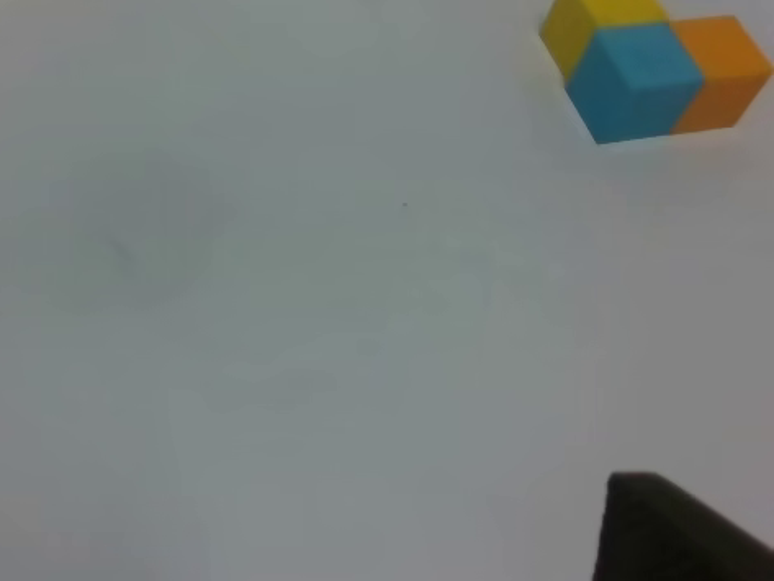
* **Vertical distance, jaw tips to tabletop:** 0.219 metres.
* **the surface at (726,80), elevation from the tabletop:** 0.039 metres.
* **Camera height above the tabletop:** 0.336 metres.
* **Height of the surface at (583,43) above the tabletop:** 0.025 metres.
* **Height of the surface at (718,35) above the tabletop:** 0.042 metres.
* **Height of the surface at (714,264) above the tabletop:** 0.000 metres.
